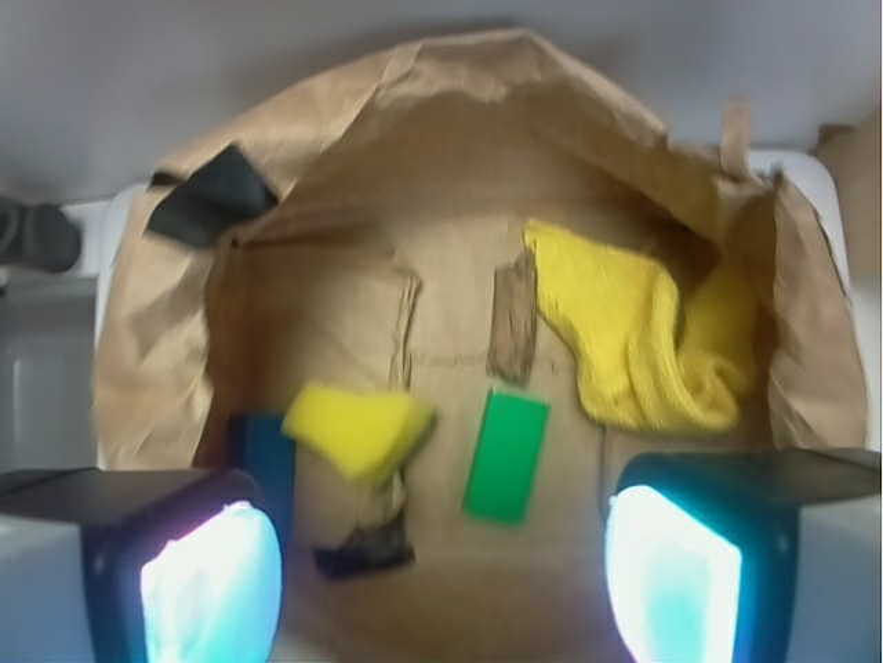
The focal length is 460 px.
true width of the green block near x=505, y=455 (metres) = 0.031
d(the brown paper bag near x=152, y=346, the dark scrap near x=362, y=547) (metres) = 0.138
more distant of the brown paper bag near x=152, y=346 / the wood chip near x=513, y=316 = wood chip
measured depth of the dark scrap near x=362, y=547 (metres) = 0.218
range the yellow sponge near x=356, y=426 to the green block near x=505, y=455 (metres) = 0.075
